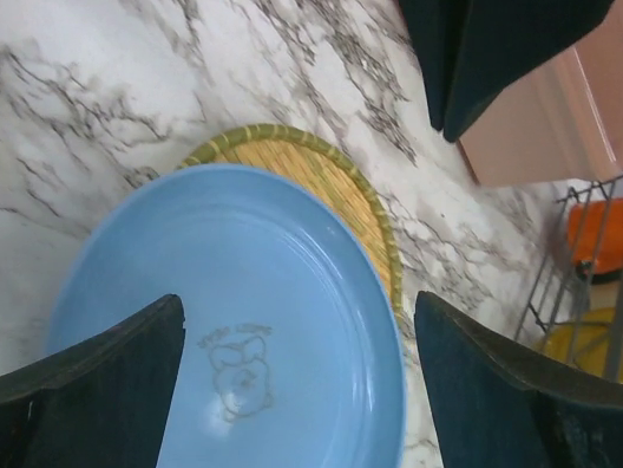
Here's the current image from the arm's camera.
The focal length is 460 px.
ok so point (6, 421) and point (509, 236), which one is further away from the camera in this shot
Probably point (509, 236).
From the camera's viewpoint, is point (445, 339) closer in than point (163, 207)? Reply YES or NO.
YES
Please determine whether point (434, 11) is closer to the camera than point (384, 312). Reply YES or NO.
YES
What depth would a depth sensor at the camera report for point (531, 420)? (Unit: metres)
Maybe 0.07m.
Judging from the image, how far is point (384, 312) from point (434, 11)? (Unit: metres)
0.18m or so.
